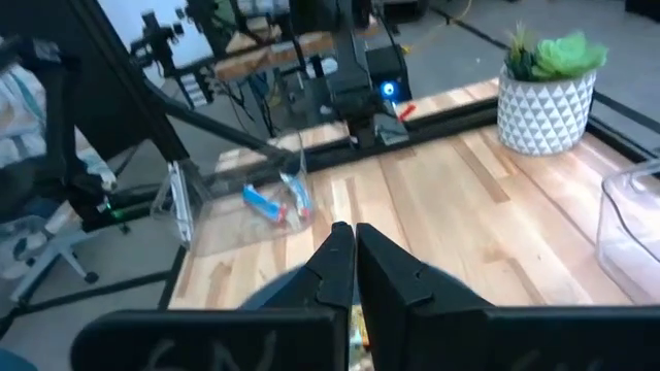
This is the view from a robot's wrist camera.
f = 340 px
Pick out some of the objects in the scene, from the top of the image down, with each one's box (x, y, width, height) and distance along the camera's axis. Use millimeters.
- green succulent plant: [505, 24, 102, 57]; 476 mm
- white office chair: [0, 65, 117, 238]; 1812 mm
- white patterned plant pot: [497, 71, 99, 85]; 515 mm
- clear plastic bin: [152, 133, 163, 123]; 584 mm
- clear plastic bin: [597, 160, 63, 144]; 390 mm
- blue and white tube: [280, 173, 32, 45]; 571 mm
- blue and white tube: [242, 184, 45, 39]; 567 mm

